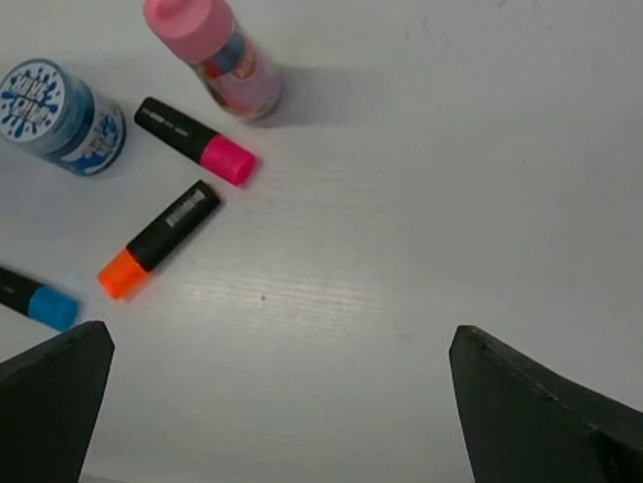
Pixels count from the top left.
1. Next: the surface at (5, 268) or the surface at (630, 118), which is closer to the camera?
the surface at (630, 118)
2. Next: the surface at (294, 375) or the surface at (20, 205), which is closer to the camera?
the surface at (294, 375)
3. Estimate the camera's range to the surface at (504, 243). Use inches. No need to be exact.
15 inches
4. Estimate the real-world distance between the surface at (158, 326) and the surface at (20, 205). Use inches. No need to be exact.
6 inches
5. how far away is the surface at (158, 326) from the camera in this shot
Use inches. No need to be exact.
17 inches
